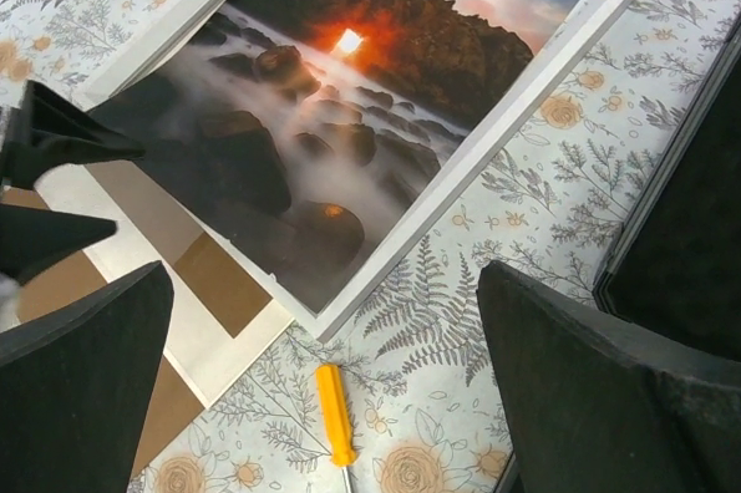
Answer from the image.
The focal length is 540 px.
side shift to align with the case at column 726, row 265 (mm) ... right 224
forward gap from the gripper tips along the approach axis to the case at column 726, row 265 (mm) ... 84
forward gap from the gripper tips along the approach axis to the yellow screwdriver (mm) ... 66
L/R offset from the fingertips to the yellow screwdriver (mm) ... right 4
